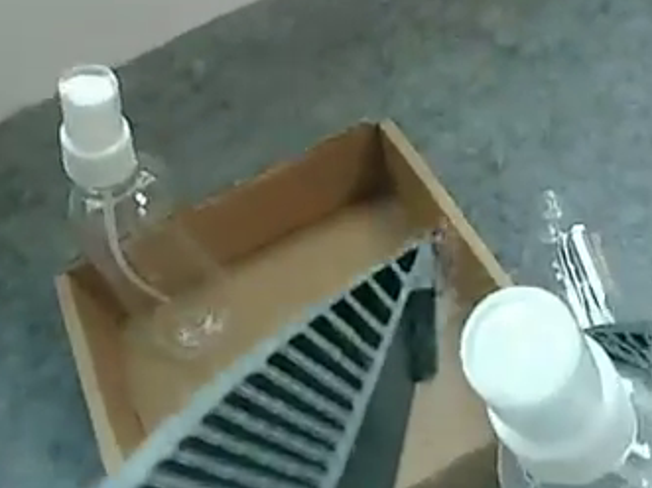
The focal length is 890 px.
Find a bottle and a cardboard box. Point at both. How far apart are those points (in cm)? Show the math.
Bottle: at (123, 213), depth ~ 31.8 cm
Cardboard box: at (308, 227), depth ~ 41.4 cm
Gap across the image ~ 5.2 cm
Depth gap = 41.4 - 31.8 = 9.6 cm
Straight-line distance = sqrt(gap across the image**2 + depth gap**2) = sqrt(5.2**2 + 9.6**2) = 10.9 cm
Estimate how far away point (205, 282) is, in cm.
37.7
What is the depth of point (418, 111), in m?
0.461
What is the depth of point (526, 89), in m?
0.464
